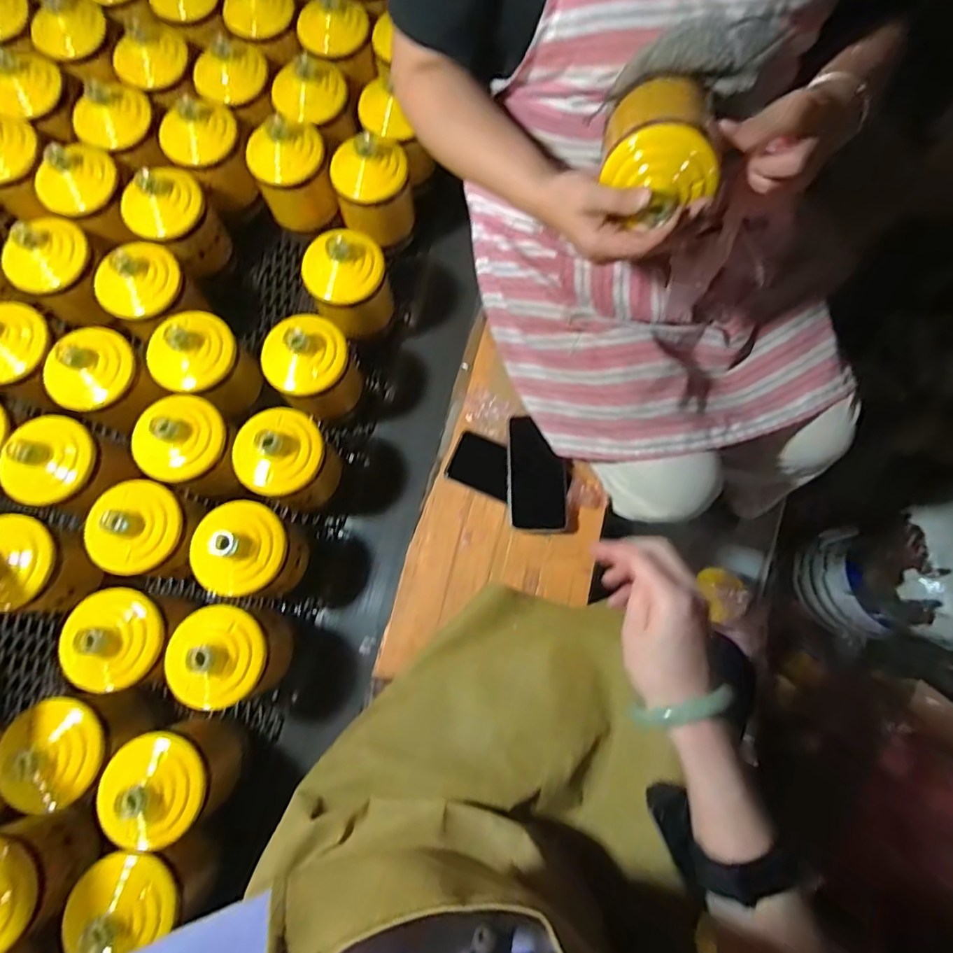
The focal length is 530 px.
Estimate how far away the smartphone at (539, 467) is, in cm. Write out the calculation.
Opposite edges: (530, 417), (530, 532)
Real span across the view ≈ 15.0 cm
Span in pixels = 532 - 417 = 115 px
Distance from the camera = focal length × real span / span in pixels = 530 × 15.0 / 115 = 69.1 cm
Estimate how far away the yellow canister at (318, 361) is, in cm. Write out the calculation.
Opposite edges: (317, 314), (317, 419)
Real span across the view ≈ 12.7 cm
Span in pixels = 419 - 314 = 105 px
Distance from the camera = focal length × real span / span in pixels = 530 × 12.7 / 105 = 64.1 cm
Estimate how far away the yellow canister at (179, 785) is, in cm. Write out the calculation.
Opposite edges: (103, 834), (238, 725)
Real span across the view ≈ 17.9 cm
Span in pixels = √((238 - 103)² + (834 - 725)²) = 174 px
Distance from the camera = focal length × real span / span in pixels = 530 × 17.9 / 174 = 54.5 cm
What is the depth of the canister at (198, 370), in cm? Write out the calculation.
Opposite edges: (150, 336), (263, 386)
Real span across the view ≈ 15.7 cm
Span in pixels = √((263 - 150)² + (386 - 336)²) = 124 px
Distance from the camera = focal length × real span / span in pixels = 530 × 15.7 / 124 = 67.1 cm
